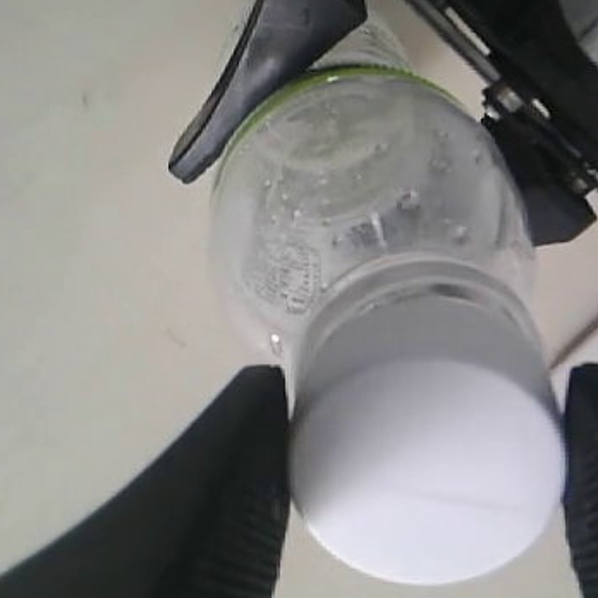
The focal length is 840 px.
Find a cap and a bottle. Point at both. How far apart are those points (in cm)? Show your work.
Cap: at (430, 457), depth ≈ 10.0 cm
Bottle: at (339, 248), depth ≈ 14.8 cm
Difference across the image ≈ 2.6 cm
Depth difference = 14.8 - 10.0 = 4.8 cm
Distance = sqrt(difference across the image^2 + depth difference^2) = sqrt(2.6^2 + 4.8^2) = 5.5 cm
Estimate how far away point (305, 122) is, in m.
0.170
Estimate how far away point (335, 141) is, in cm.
16.3
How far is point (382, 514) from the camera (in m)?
0.079
